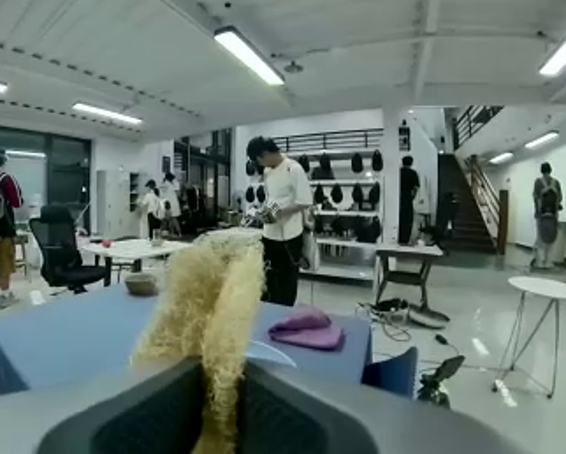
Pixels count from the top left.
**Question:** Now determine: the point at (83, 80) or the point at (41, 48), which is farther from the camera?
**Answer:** point at (83, 80)

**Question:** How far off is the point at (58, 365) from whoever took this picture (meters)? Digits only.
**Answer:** 0.32

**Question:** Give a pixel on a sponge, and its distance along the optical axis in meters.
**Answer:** (203, 307), 0.11 metres

